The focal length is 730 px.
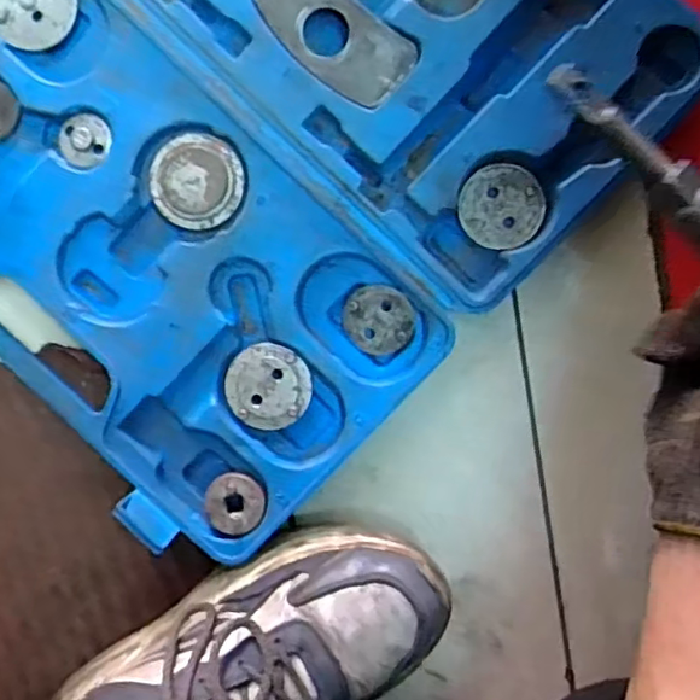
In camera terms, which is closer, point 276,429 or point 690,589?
point 690,589

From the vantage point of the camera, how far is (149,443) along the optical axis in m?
0.435

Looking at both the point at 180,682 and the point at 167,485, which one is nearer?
the point at 180,682

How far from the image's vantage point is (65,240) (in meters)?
0.418

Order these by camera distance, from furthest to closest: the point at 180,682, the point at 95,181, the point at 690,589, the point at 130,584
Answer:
the point at 130,584
the point at 95,181
the point at 180,682
the point at 690,589

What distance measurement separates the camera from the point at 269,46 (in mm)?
391

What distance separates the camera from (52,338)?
0.441m

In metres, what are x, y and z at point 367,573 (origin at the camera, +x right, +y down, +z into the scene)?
(0.010, 0.123, 0.401)

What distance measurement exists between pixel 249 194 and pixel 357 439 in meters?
0.151

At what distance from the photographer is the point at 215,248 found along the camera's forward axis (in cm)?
41.5

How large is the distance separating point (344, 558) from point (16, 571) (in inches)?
8.70

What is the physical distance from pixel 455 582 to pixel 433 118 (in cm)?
28.0

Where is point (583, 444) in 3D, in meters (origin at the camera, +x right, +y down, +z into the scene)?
(0.140, 0.057, 0.437)

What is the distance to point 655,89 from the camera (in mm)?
383

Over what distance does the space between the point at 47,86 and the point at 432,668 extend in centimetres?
41.9

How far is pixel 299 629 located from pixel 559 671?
0.177 meters

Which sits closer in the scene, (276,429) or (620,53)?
(620,53)

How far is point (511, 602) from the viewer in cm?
45.2

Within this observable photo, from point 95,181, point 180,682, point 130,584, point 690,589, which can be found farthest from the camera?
point 130,584

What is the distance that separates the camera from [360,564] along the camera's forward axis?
0.405 meters

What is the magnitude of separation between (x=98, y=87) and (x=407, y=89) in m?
0.174

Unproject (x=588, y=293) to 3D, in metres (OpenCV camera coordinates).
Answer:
(0.144, -0.034, 0.440)

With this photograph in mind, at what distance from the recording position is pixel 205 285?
1.368 feet
